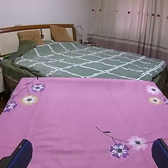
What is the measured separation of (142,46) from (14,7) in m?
2.70

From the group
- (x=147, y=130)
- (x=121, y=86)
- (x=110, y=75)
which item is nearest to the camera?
(x=147, y=130)

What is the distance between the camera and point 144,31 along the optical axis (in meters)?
2.94

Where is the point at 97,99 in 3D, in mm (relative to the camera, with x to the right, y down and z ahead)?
(49, 56, 533)

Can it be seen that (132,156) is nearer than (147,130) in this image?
Yes

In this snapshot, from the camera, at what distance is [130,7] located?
9.727 ft

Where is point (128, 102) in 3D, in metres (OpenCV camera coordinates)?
(0.163, 0.066, 0.526)

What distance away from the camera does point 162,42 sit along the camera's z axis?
273.3cm

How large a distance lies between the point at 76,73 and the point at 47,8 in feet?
6.55

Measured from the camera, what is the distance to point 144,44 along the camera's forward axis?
3002 mm

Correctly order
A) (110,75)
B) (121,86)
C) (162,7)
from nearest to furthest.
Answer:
(121,86)
(110,75)
(162,7)

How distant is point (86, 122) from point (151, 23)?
10.293 feet

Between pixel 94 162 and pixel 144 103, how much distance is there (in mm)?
331

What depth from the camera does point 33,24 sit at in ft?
8.14

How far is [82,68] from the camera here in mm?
1523

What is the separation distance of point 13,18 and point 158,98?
248.0 centimetres

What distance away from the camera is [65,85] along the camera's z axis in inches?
24.19

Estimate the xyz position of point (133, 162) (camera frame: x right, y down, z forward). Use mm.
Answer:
(108, 169, 276)

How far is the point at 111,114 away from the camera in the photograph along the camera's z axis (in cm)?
44.9

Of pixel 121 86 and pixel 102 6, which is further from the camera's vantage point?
pixel 102 6

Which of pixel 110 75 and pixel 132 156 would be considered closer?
pixel 132 156

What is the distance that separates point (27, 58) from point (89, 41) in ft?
7.25

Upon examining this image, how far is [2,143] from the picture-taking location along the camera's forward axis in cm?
30.7
